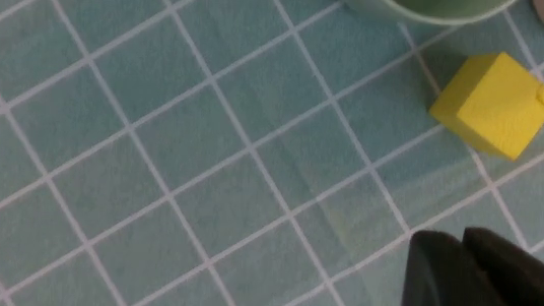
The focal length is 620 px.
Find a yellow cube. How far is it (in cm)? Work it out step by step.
Pixel: (491, 104)
Edge pixels: (467, 141), (523, 68)
Apparent size = √((523 - 467)² + (141 - 68)²) = 92 px
Real size ≈ 4.3 cm
Distance from the camera = focal length · real size / apparent size = 620 · 4.3 / 92 = 29.0 cm
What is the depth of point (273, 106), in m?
0.316
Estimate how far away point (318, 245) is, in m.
0.316
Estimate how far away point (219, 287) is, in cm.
31.6
